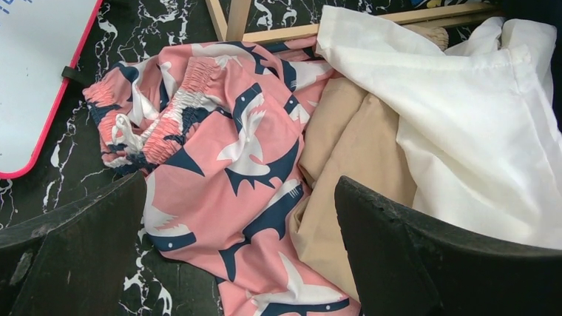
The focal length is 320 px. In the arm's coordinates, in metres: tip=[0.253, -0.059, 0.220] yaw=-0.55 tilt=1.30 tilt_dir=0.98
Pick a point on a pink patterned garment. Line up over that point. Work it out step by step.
Pink patterned garment: pixel (201, 110)
Going straight down, the gripper lands at: (214, 233)
Error right in the picture ≈ -0.019 m
Error up in the picture ≈ 0.120 m
Picture right, in the arm's axes = (cos(yaw), sin(yaw)) = (cos(-0.55), sin(-0.55)) = (0.853, -0.523)
Picture up, in the arm's axes = (-sin(yaw), cos(yaw)) = (0.523, 0.853)
Move = error right × picture right + error up × picture up = -0.019 × (0.853, -0.523) + 0.120 × (0.523, 0.853) = (0.047, 0.112) m
Target = tip + move = (0.253, -0.059) + (0.047, 0.112) = (0.300, 0.053) m
Length of the move = √(0.047² + 0.112²) = 0.121 m
Lined up to begin with (within 0.02 m)? 0.121 ≥ 0.02, so no
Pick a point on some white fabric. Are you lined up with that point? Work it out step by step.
White fabric: pixel (480, 138)
Going straight down, the gripper lands at: (214, 233)
Error right in the picture ≈ 0.290 m
Error up in the picture ≈ 0.104 m
Picture right, in the arm's axes = (cos(yaw), sin(yaw)) = (cos(-0.55), sin(-0.55)) = (0.853, -0.523)
Picture up, in the arm's axes = (-sin(yaw), cos(yaw)) = (0.523, 0.853)
Move = error right × picture right + error up × picture up = 0.290 × (0.853, -0.523) + 0.104 × (0.523, 0.853) = (0.302, -0.063) m
Target = tip + move = (0.253, -0.059) + (0.302, -0.063) = (0.555, -0.122) m
Length of the move = √(0.302² + (-0.063)²) = 0.309 m
Lined up (within 0.02 m)? 0.309 ≥ 0.02, so no
